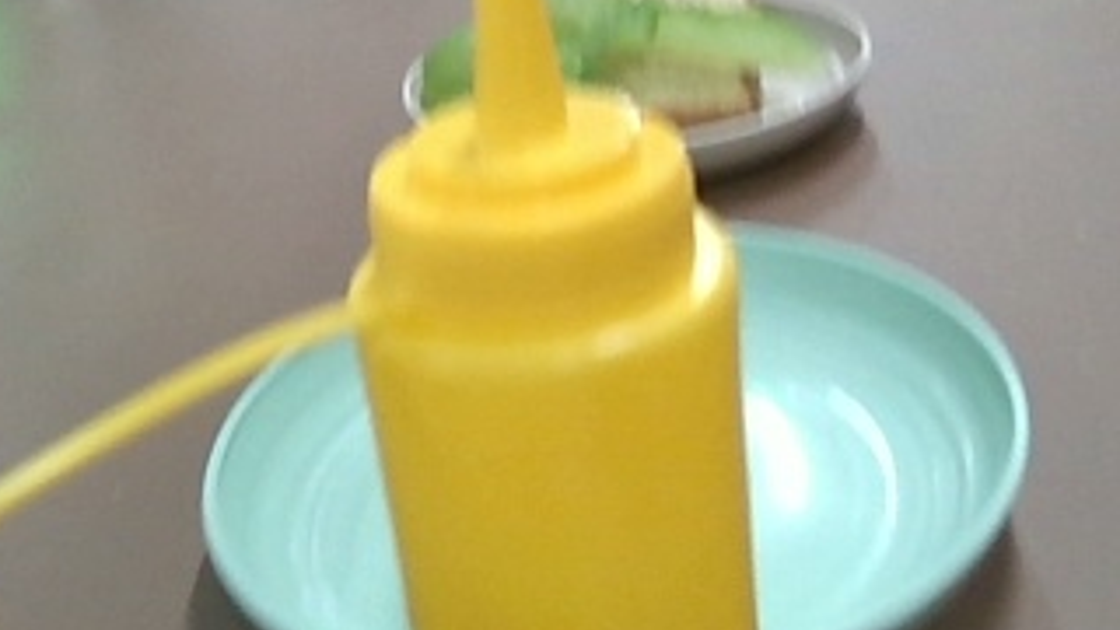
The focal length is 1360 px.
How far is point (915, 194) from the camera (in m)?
0.486
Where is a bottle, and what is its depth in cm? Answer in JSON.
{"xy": [544, 302], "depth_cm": 14.3}
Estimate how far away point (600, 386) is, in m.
0.146
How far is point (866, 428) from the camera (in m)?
0.345
